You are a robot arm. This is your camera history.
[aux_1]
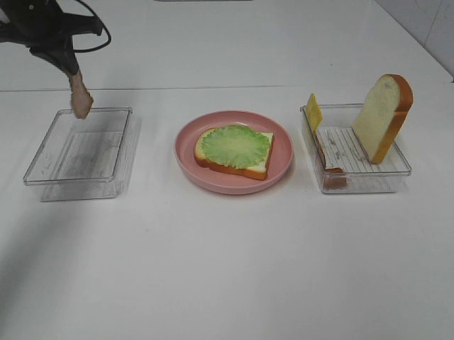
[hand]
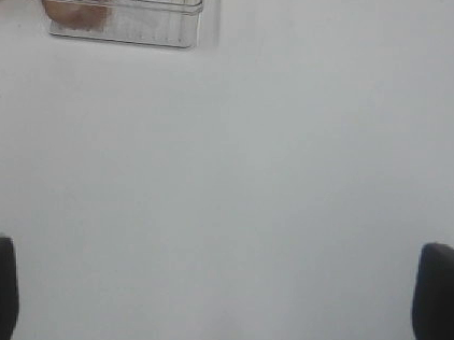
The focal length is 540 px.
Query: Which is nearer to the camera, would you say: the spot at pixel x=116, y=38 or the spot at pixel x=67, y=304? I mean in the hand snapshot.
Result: spot at pixel x=67, y=304
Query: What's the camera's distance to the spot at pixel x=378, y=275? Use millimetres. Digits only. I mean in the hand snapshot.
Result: 358
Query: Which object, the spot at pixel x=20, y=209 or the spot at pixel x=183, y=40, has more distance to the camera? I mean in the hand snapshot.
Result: spot at pixel x=183, y=40
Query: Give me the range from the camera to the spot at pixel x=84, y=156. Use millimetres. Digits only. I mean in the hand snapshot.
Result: 379
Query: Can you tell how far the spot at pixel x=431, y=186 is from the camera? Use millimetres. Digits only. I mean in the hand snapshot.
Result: 398
